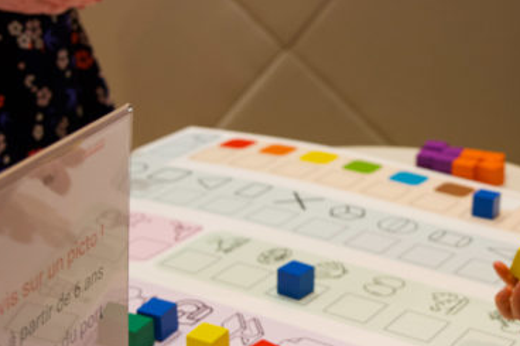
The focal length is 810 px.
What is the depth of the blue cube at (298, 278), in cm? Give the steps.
Edges: (296, 260), (296, 300)
Actual span ~ 4.9 cm
Apparent span = 300 - 260 = 40 px
Depth = focal length * actual span / apparent span = 810 * 4.9 / 40 = 99.2 cm
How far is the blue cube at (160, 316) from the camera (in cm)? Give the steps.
Edges: (149, 298), (174, 333)
Actual span ~ 4.8 cm
Apparent span = sqrt((174 - 149)**2 + (333 - 298)**2) = 43 px
Depth = focal length * actual span / apparent span = 810 * 4.8 / 43 = 90.4 cm
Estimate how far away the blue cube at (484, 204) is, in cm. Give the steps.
Edges: (486, 189), (486, 219)
Actual span ~ 4.6 cm
Apparent span = 219 - 189 = 30 px
Depth = focal length * actual span / apparent span = 810 * 4.6 / 30 = 124.2 cm
